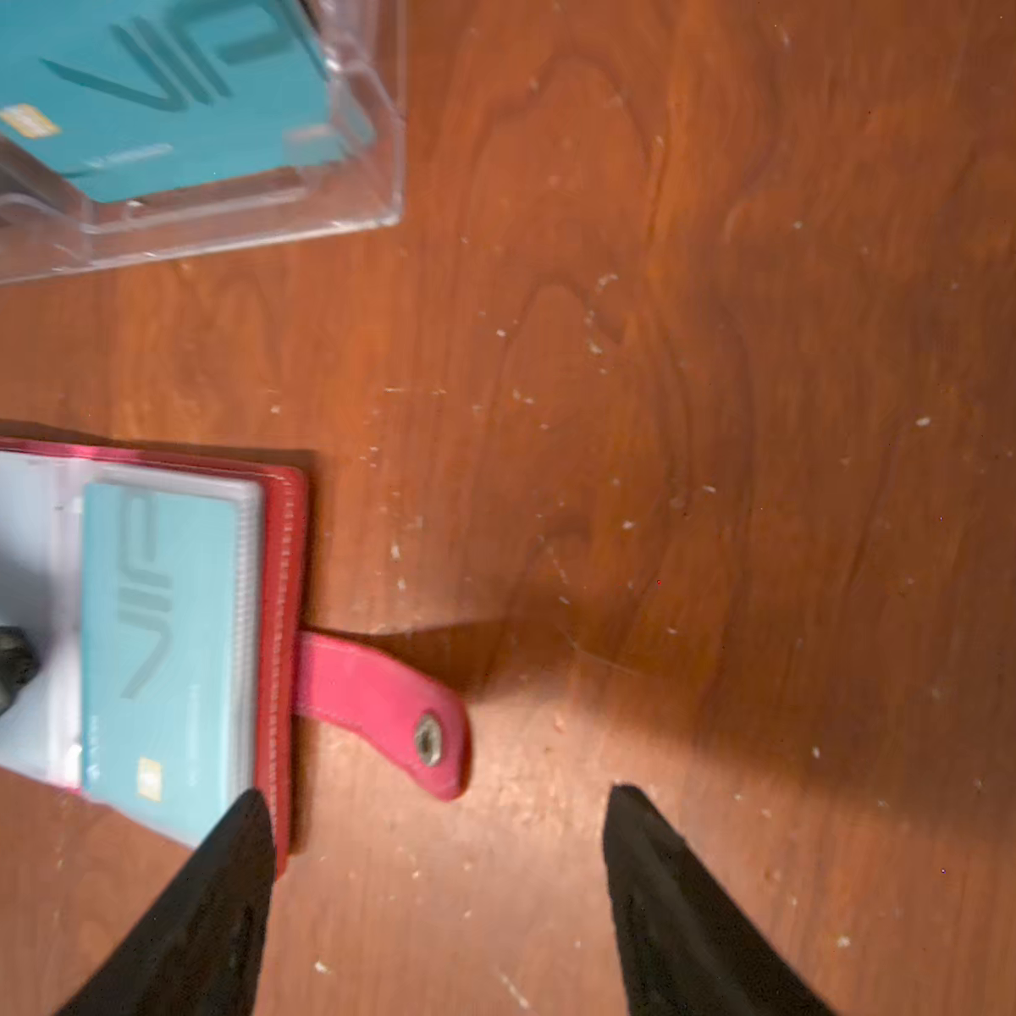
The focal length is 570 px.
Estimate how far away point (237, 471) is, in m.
0.151
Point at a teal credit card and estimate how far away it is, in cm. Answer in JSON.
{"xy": [169, 611], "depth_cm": 15.3}
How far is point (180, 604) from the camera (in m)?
0.152
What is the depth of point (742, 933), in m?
0.065
